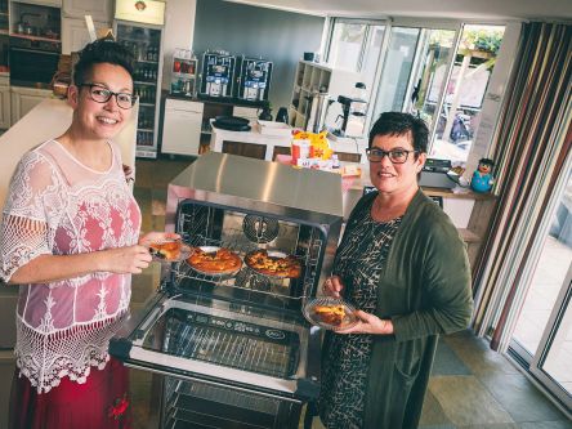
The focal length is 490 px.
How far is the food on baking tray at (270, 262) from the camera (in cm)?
181.8
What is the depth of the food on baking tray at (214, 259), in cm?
177.1
